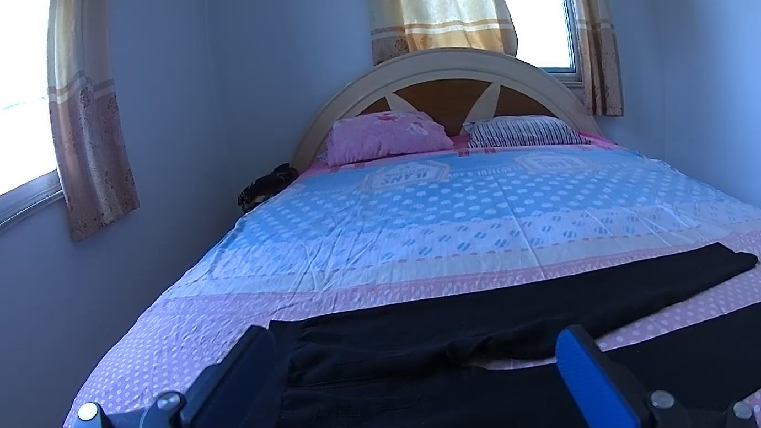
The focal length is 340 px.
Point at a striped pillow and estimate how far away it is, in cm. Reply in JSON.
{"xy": [526, 132], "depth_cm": 160.7}
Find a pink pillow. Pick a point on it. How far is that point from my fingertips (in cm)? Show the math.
Where the fingertips would meet: pixel (412, 319), depth: about 13.1 cm
Pink pillow: pixel (388, 137), depth: about 153.0 cm
Ahead = object depth - fingertip depth = 153.0 - 13.1 = 139.9 cm
Right of the fingertips: about -11.5 cm
Down from the fingertips: about -47.2 cm
Straight-line distance = sqrt(ahead^2 + right^2 + down^2) = sqrt(139.9^2 + (-11.5)^2 + (-47.2)^2) = 148.1 cm
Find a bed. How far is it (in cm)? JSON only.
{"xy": [424, 231], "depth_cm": 75.0}
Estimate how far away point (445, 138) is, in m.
1.572
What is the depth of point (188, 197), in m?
1.540
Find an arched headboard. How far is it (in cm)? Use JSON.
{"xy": [446, 76], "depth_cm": 180.0}
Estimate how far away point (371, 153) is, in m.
1.526
